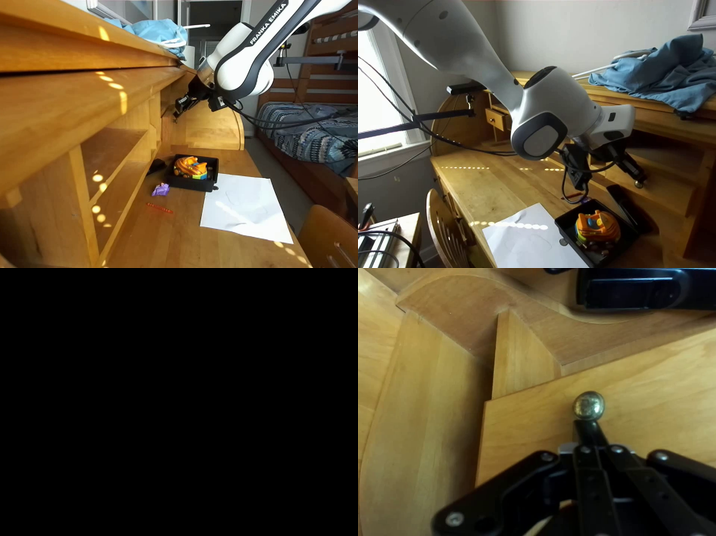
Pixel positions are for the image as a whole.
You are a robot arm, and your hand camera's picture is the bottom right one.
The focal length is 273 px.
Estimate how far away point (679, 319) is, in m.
0.354
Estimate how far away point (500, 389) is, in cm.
28.1
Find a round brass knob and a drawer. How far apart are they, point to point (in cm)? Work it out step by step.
Round brass knob: at (588, 405), depth: about 18.0 cm
Drawer: at (537, 424), depth: about 20.5 cm
Gap in the image plane: about 3.7 cm
Depth gap = 20.5 - 18.0 = 2.5 cm
Straight-line distance = sqrt(gap in the image plane^2 + depth gap^2) = sqrt(3.7^2 + 2.5^2) = 4.5 cm
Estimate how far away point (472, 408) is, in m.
0.379
